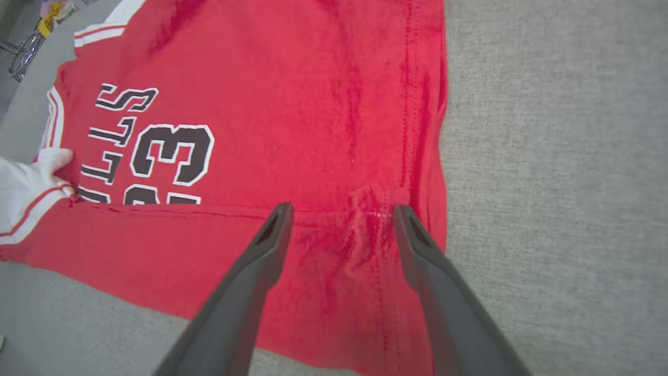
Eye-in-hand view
From the camera, how far is the surface at (367, 37)? I need it in m. Digits only.
=> 0.14
Distance of the surface at (257, 184) from the lens? I need it in m. Digits only.
=> 0.15
What distance separates the surface at (367, 37) from the surface at (563, 327)? I need it in m. Digits only.
=> 0.16
